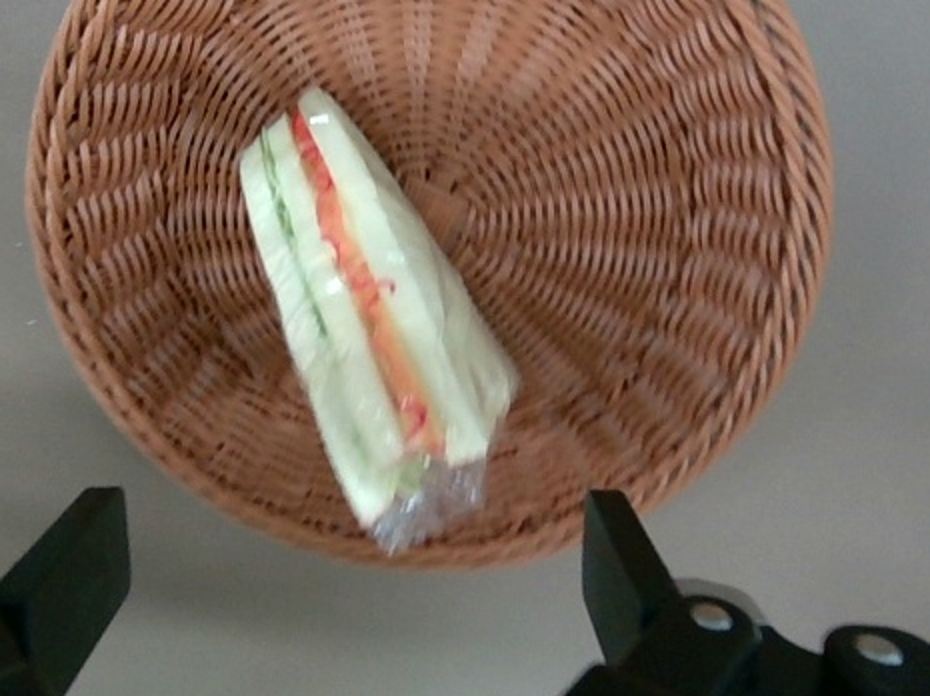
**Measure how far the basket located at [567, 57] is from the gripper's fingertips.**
198 mm

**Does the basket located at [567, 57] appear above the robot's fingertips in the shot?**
yes

